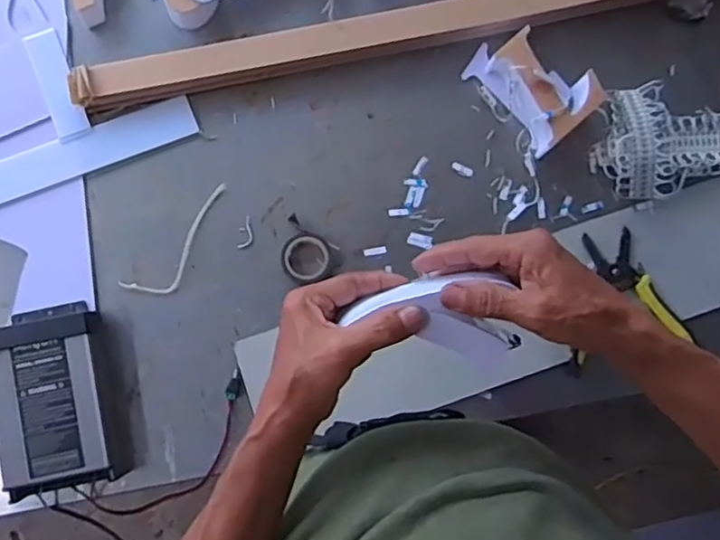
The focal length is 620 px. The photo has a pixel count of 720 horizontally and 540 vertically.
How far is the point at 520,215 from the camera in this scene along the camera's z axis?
0.723 m

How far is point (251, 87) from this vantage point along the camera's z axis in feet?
2.345

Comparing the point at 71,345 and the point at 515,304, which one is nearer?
the point at 515,304

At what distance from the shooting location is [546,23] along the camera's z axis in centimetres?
73.9

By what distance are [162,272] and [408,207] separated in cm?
29.1

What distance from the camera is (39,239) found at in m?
0.668

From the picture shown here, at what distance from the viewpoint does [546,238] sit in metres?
0.436

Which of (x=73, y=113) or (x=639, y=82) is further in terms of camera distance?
(x=639, y=82)

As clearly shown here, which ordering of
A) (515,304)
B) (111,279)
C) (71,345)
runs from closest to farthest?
(515,304)
(71,345)
(111,279)

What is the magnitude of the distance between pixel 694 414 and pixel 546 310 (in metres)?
0.129

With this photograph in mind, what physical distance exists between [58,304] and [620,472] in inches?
51.18

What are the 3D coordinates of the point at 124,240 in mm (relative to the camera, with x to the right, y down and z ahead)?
(-268, -34, 678)

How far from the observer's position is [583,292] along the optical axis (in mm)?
427

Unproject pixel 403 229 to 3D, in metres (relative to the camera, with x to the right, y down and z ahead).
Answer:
(0.049, -0.047, 0.716)

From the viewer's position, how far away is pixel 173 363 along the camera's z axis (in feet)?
2.186

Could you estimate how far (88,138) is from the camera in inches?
27.22

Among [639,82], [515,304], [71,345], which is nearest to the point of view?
[515,304]

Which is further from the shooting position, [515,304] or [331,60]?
[331,60]

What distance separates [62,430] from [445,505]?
405 millimetres

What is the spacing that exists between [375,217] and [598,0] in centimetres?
36.7

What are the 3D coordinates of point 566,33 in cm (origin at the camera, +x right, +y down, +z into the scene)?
(24.1, -28.0, 74.4)

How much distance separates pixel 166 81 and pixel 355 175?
0.244 m

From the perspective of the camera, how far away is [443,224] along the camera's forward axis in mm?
718
